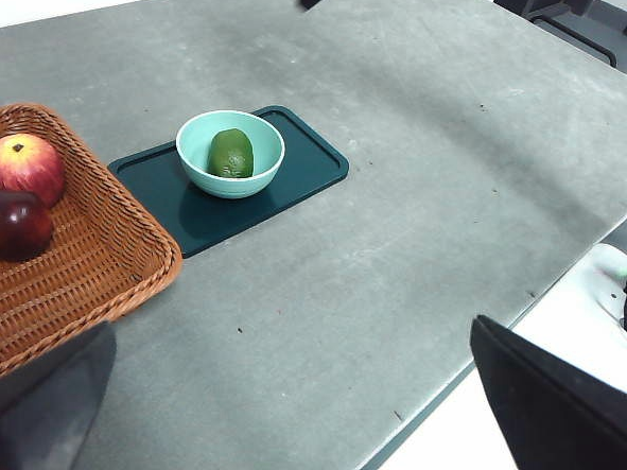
Question: Always grabbing the rightmost remaining item in view, which of the red-orange fruit @ (x=24, y=166) or the dark green avocado gets picked second?
Answer: the red-orange fruit

Question: From the camera's view, is it untrue that the dark green avocado is not to the left of the dark maroon fruit @ (x=12, y=225)?
Answer: no

Question: Trimming one side off the image so that the dark maroon fruit @ (x=12, y=225) is cut out, which side goes, the right or left?
Answer: left

Question: In pixel coordinates with the origin at the top-left and y increasing downward, which has the smaller y value: the dark green avocado or the dark maroon fruit @ (x=12, y=225)?
Answer: the dark green avocado

